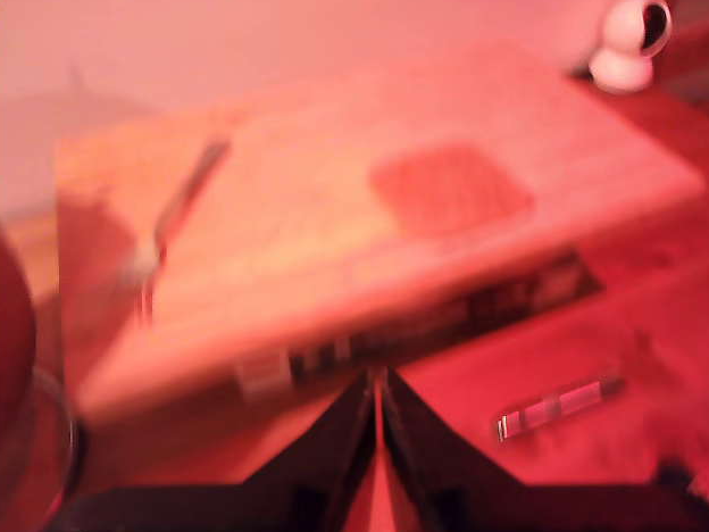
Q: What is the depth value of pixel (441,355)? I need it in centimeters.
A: Around 45.1 cm.
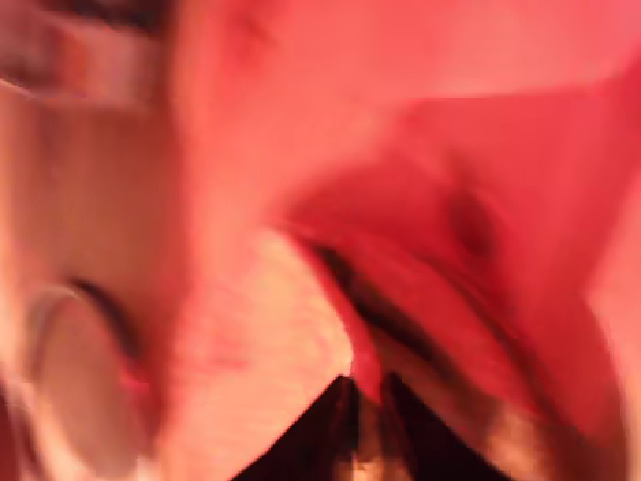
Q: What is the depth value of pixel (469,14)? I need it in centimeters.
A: Around 19.7 cm.
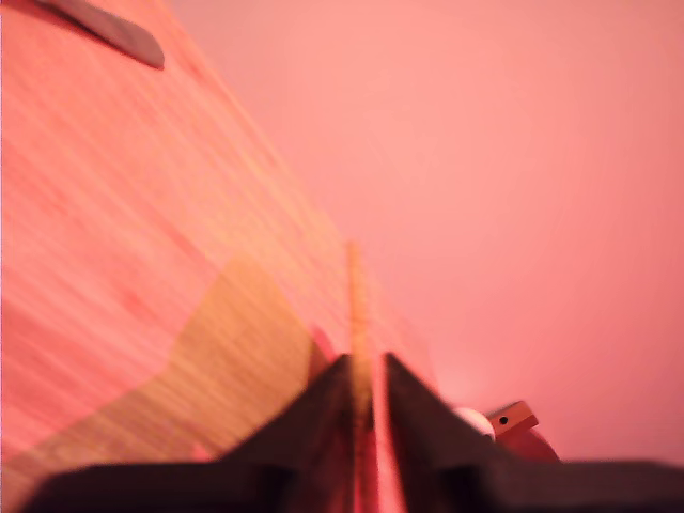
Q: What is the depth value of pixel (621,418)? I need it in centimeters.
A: Around 71.7 cm.
